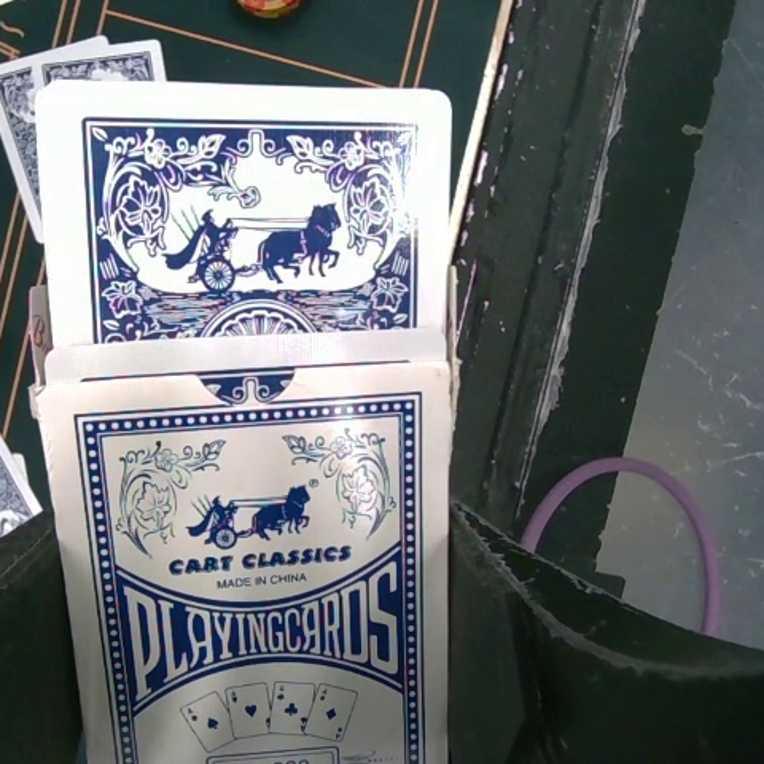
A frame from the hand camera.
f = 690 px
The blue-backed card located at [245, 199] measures 3.7 centimetres across.
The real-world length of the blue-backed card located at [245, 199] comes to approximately 6.2 centimetres.
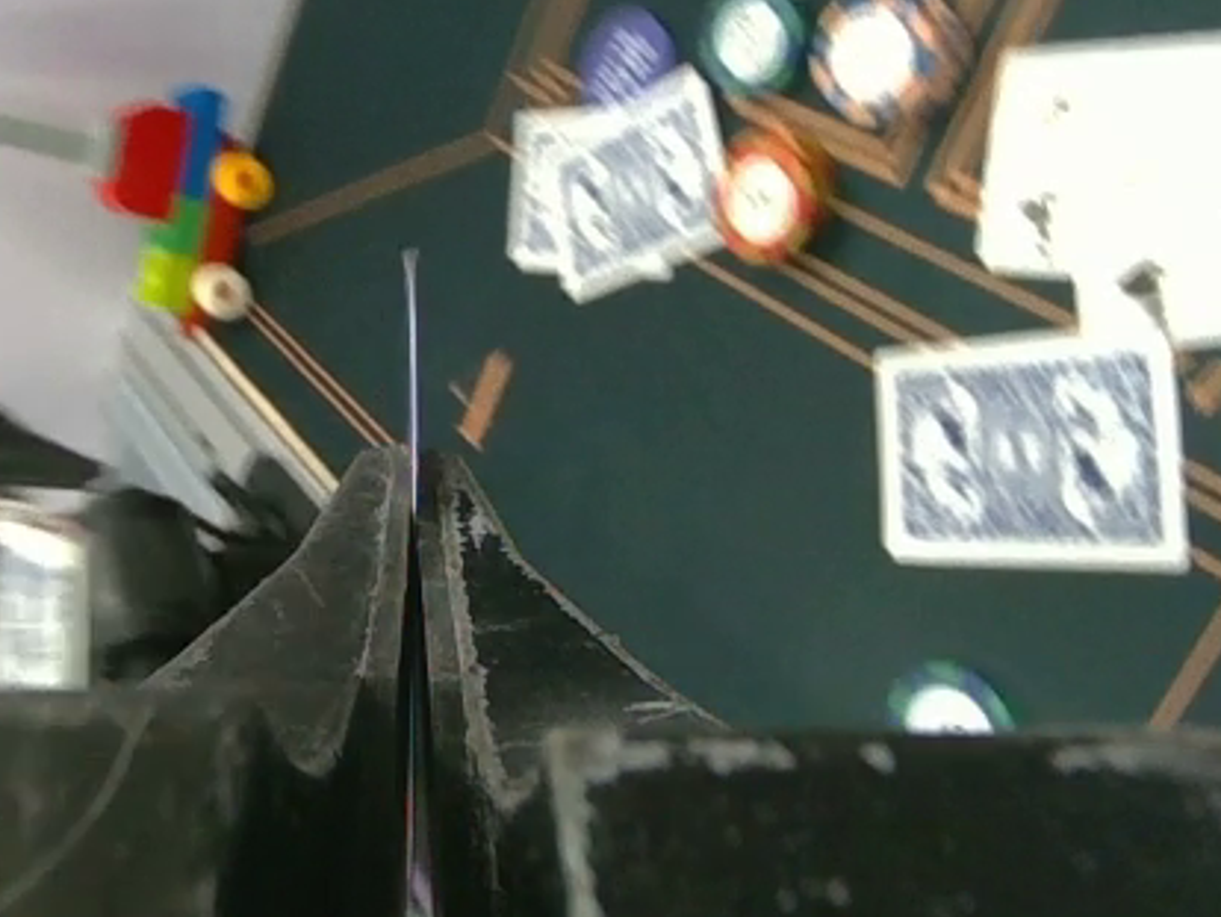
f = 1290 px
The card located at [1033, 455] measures 8.5 centimetres across.
